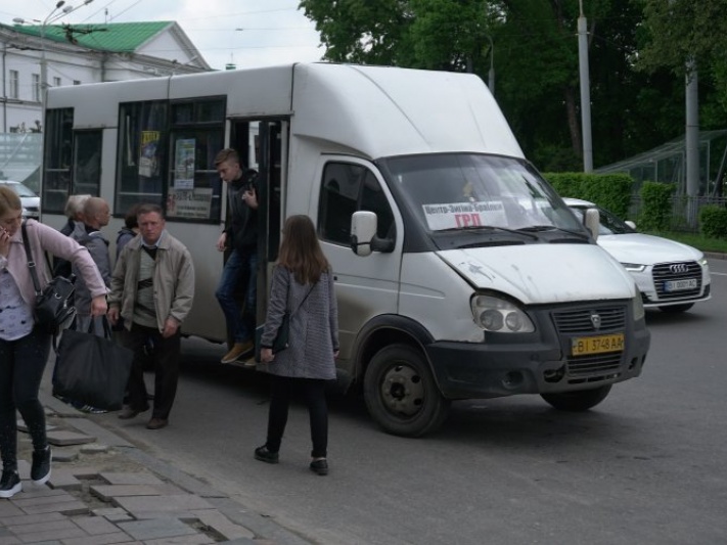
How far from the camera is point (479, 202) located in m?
9.33

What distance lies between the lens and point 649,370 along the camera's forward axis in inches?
474

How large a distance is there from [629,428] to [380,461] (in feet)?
7.21

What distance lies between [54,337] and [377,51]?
52281 mm

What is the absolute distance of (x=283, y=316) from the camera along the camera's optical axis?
7766 mm

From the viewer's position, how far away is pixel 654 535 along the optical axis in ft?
21.2

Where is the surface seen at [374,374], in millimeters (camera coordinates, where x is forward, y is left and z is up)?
(9086, -83, -757)

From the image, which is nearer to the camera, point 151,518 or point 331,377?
point 151,518

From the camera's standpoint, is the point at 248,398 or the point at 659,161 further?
the point at 659,161

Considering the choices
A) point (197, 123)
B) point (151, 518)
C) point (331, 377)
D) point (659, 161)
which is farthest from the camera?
point (659, 161)

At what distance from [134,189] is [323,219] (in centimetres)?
332

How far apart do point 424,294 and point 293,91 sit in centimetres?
233

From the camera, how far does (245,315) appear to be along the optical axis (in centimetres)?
1056

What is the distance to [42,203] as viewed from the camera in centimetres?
1435

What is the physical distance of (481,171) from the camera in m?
9.62

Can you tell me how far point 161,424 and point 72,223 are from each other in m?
2.26

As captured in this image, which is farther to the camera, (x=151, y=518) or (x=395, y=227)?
(x=395, y=227)

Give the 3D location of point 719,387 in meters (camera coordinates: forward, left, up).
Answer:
(11.14, -3.24, -1.04)

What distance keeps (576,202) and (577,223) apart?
7979 mm

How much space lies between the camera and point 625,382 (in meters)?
11.3

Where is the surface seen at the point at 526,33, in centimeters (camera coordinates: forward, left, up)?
(5372, -712, 1048)

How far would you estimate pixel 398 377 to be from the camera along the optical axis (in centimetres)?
892

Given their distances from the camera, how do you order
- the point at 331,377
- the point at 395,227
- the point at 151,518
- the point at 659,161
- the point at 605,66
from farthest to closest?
the point at 605,66, the point at 659,161, the point at 395,227, the point at 331,377, the point at 151,518
